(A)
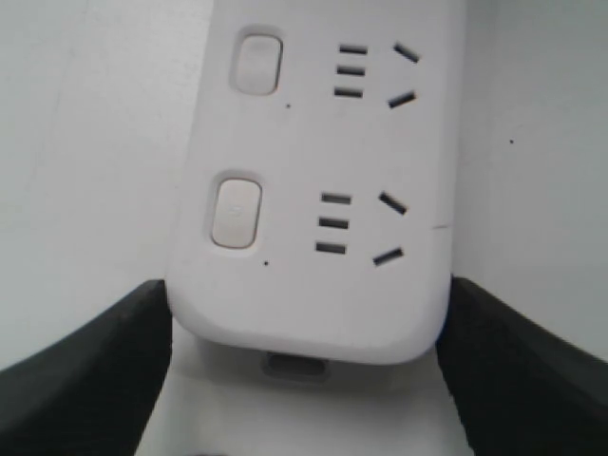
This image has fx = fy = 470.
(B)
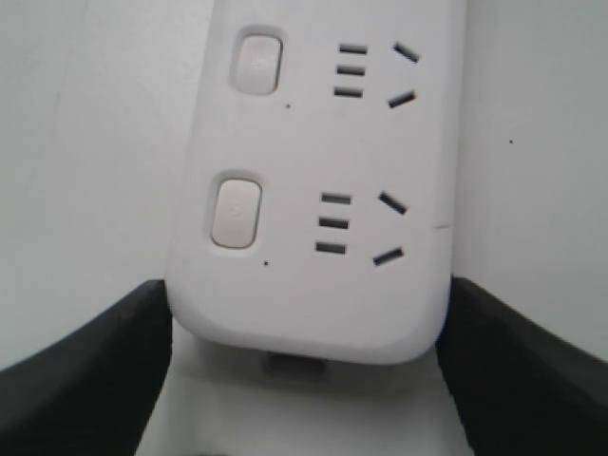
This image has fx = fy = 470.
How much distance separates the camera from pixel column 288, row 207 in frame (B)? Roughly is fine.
4 inches.
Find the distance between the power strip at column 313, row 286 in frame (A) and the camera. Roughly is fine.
4 inches.
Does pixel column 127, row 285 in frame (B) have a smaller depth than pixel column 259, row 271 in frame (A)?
No.
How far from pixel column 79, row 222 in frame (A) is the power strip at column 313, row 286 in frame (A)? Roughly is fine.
3 inches.
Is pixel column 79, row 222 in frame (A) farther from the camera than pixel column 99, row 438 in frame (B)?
Yes.
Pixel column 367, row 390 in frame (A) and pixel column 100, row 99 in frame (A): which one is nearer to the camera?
Pixel column 367, row 390 in frame (A).
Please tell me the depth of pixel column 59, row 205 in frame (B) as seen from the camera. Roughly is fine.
6 inches.
